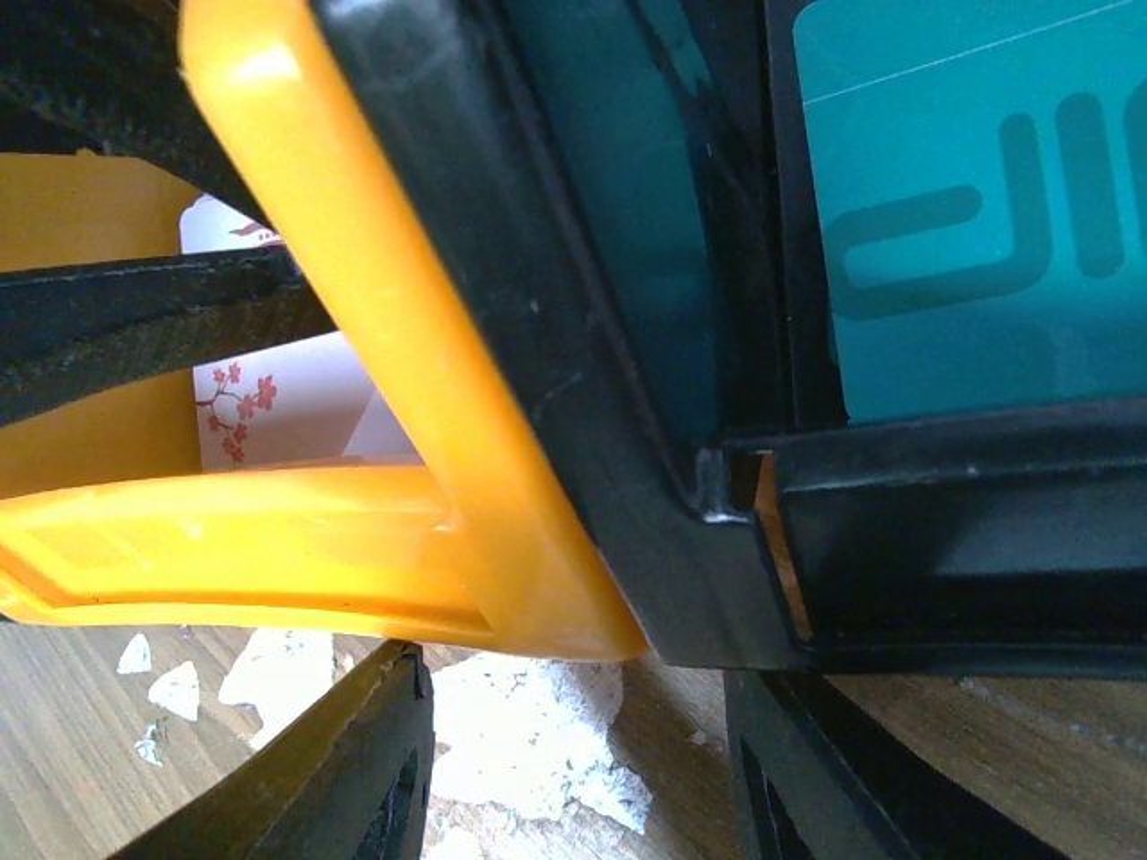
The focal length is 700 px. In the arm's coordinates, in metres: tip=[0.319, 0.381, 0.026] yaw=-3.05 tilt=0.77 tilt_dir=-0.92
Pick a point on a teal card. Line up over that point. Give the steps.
Teal card: pixel (977, 126)
Where the gripper would land: (618, 660)
Offset right in the image ≈ 0.054 m
Offset up in the image ≈ 0.063 m
Image right, in the arm's axes = (cos(yaw), sin(yaw)) = (cos(-3.05), sin(-3.05)) = (-0.996, -0.091)
Image up, in the arm's axes = (-sin(yaw), cos(yaw)) = (0.091, -0.996)
Move = offset right · image right + offset up · image up = 0.054 · (-0.996, -0.091) + 0.063 · (0.091, -0.996) = (-0.048, -0.068) m
Target = tip + move = (0.319, 0.381) + (-0.048, -0.068) = (0.271, 0.313) m
Length of the move = √((-0.048)² + (-0.068)²) = 0.083 m
Lined up already (within 0.02 m)? 0.083 ≥ 0.02, so no
